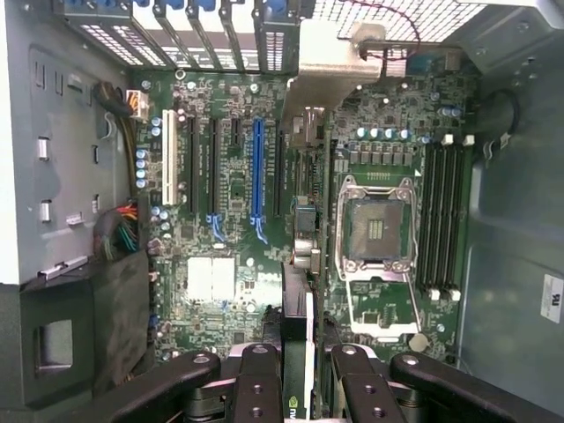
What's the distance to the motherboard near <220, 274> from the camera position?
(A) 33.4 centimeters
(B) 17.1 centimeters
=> (A)
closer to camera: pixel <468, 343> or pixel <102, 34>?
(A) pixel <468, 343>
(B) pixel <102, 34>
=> (B)
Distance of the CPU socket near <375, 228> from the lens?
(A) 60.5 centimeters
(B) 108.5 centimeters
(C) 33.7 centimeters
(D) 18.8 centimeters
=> (C)
